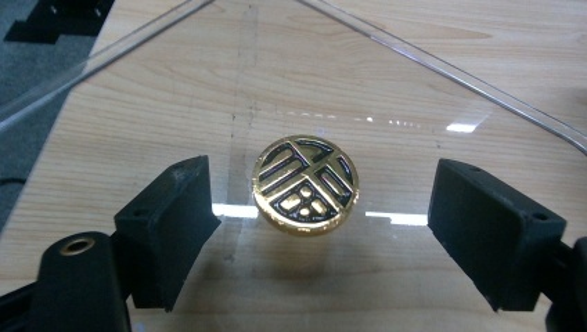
What is the distance between point [399, 187] and the knob at [306, 184], measured point to point?
5.9 cm

Is the knob at [306, 184] less than 20 cm out from the lens? Write 1 for yes and 0 for no.
1

I'm wondering how far point [79, 152] is from point [525, 198].
15.6 cm

Distance of point [525, 198] from the lens?
7.1 cm

From the camera, how far is point [164, 38]?
16.5 cm

For my depth test, please say which of point [399, 187] and point [32, 140] is the farther object.
Point [32, 140]

Checking: how far is point [173, 29] from my camera right now?
16.9 cm

